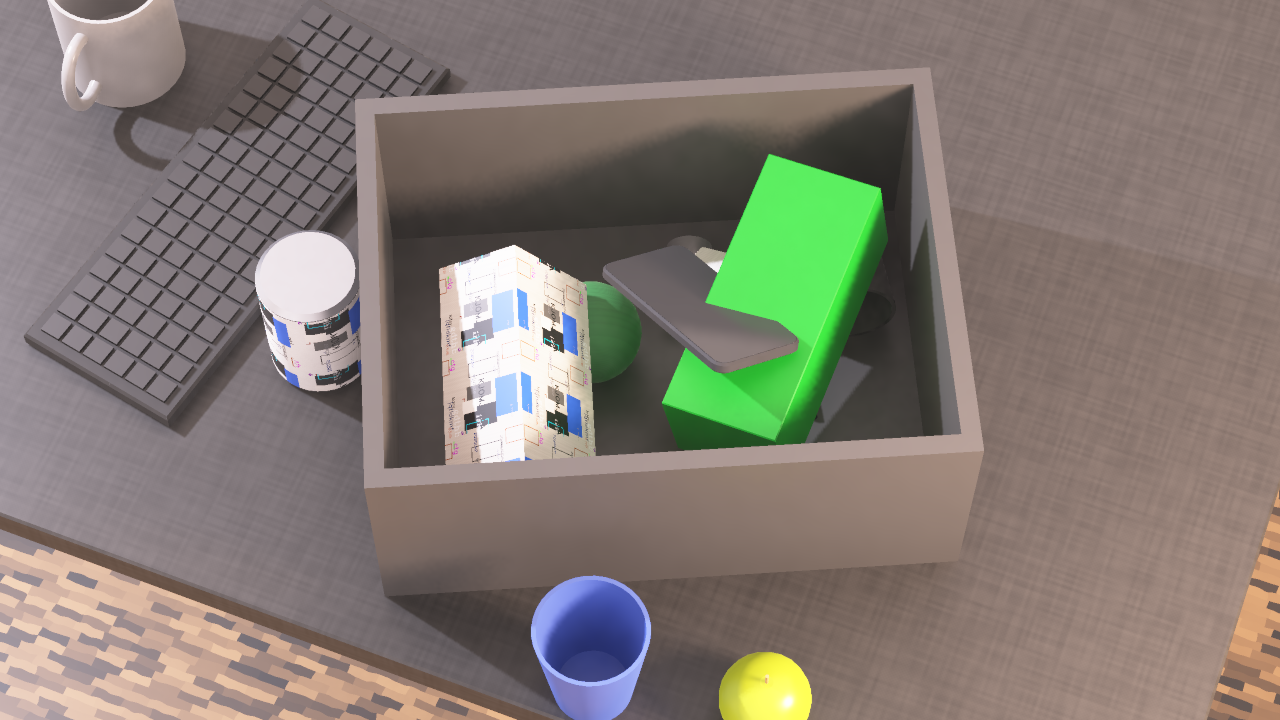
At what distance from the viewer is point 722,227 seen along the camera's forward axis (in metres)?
2.116

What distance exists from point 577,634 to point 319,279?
30.4cm

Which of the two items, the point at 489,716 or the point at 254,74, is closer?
the point at 254,74

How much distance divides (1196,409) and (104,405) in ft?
2.574

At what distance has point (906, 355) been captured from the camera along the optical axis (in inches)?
81.25

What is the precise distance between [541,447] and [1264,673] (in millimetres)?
1250

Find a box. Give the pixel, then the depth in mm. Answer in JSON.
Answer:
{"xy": [795, 282], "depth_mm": 1920}

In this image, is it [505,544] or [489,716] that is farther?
[489,716]

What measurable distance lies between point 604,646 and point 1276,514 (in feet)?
4.090

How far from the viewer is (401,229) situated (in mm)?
2099

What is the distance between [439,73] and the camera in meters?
2.168

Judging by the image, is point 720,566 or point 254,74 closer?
point 720,566

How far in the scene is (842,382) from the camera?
205.3 cm

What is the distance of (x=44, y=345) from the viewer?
2.055 meters

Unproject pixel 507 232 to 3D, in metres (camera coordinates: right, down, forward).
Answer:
(-0.098, -0.095, 2.113)

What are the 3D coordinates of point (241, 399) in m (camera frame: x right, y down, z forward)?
(-0.287, 0.028, 2.049)

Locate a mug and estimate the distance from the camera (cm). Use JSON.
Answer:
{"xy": [118, 50], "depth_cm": 210.5}

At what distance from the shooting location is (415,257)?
82.79 inches

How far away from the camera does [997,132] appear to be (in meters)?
2.160
